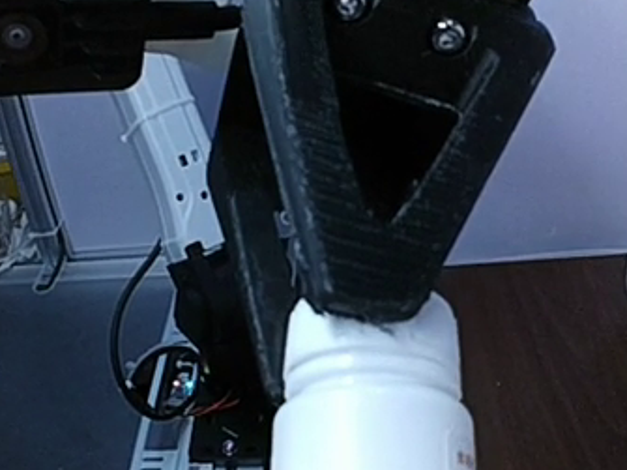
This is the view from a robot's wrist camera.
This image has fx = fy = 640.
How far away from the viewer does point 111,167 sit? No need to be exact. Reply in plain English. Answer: 69 cm or so.
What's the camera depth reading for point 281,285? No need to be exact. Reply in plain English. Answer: I'd say 13 cm.
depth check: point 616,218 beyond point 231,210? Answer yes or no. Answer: Yes.
